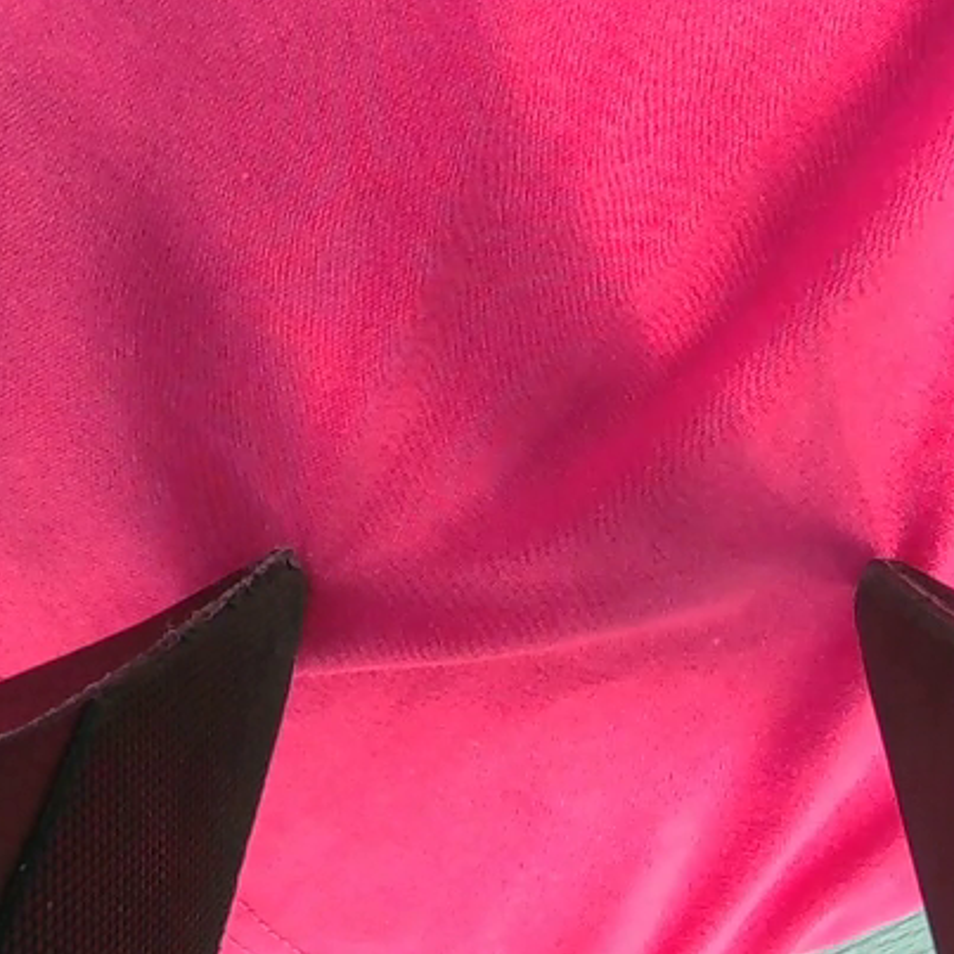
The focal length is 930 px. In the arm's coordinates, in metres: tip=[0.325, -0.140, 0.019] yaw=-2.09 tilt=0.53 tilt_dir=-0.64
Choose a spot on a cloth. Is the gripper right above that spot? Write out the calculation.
Cloth: pixel (602, 266)
Where the gripper would land: (587, 575)
Gap right in the image: about 0.002 m
Gap up in the image: about 0.048 m
Image right, in the arm's axes = (cos(yaw), sin(yaw)) = (cos(-2.09), sin(-2.09)) = (-0.496, -0.868)
Image up, in the arm's axes = (-sin(yaw), cos(yaw)) = (0.868, -0.496)
Move = gap right * image right + gap up * image up = 0.002 * (-0.496, -0.868) + 0.048 * (0.868, -0.496) = (0.041, -0.026) m
Goal = tip + move = (0.325, -0.140) + (0.041, -0.026) = (0.366, -0.166) m
Distance to move = sqrt(0.041^2 + (-0.026)^2) = 0.049 m
Lined up (within 0.02 m)? 0.049 >= 0.02, so no
